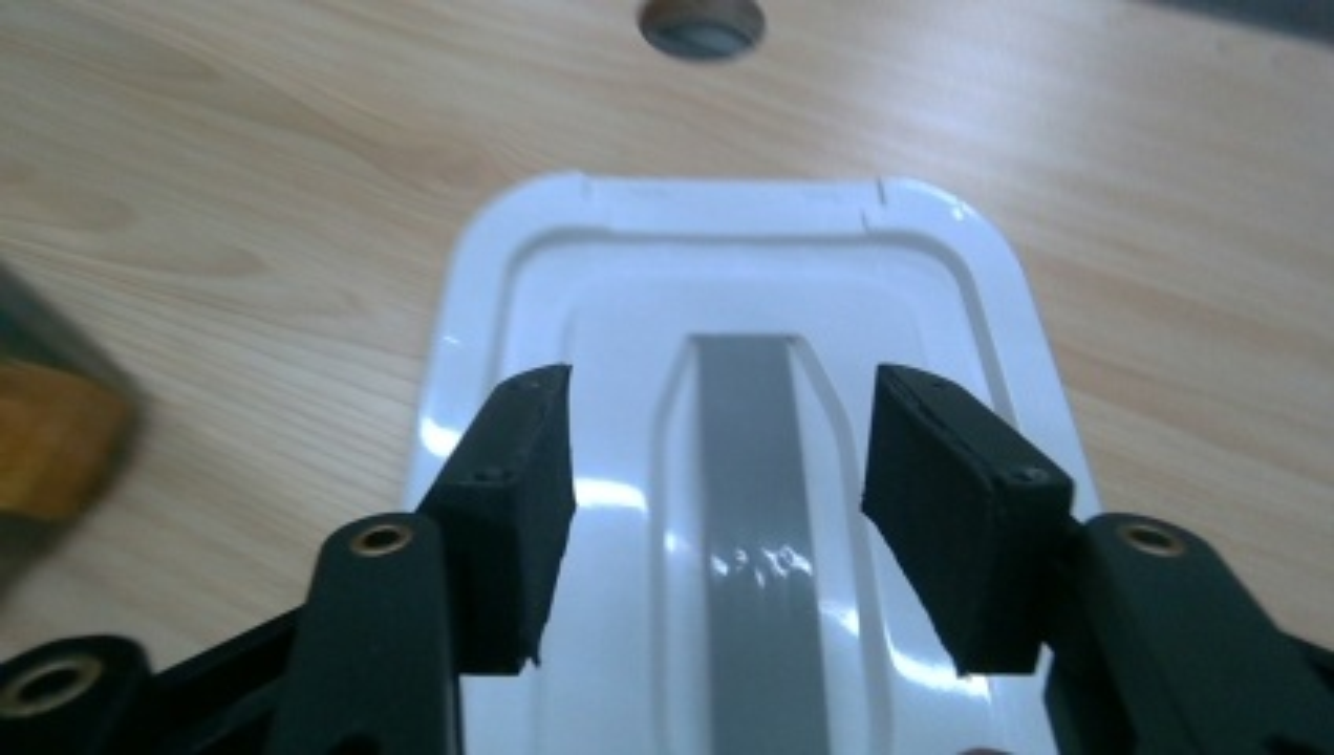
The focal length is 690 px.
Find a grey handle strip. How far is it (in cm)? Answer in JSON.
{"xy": [762, 520], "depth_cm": 16.6}
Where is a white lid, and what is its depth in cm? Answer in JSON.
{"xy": [740, 410], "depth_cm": 18.1}
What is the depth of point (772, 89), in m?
0.248
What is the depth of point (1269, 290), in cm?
21.2
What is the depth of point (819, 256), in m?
0.213
